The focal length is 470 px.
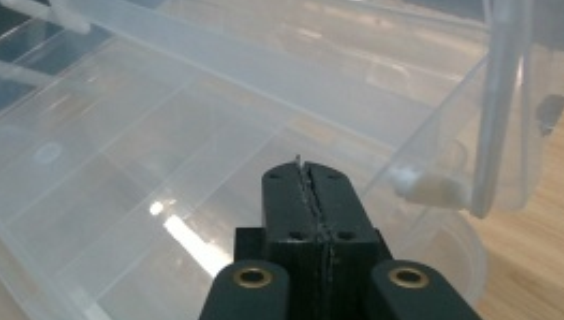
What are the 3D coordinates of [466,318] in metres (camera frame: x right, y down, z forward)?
(0.026, 0.022, 0.066)

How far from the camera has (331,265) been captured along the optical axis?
0.270 ft

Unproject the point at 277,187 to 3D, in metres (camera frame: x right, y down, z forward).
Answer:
(-0.001, 0.007, 0.114)

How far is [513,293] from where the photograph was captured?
0.940 ft

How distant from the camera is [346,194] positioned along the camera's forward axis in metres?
0.11

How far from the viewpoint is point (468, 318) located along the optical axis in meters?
0.07

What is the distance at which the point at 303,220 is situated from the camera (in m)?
0.09

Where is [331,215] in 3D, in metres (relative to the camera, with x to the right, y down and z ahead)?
(0.010, 0.011, 0.092)

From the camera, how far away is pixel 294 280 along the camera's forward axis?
0.08 m

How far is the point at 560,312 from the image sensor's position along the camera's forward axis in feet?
0.90

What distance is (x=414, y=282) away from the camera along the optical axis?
7.5 centimetres

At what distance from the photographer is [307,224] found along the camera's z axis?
0.293ft
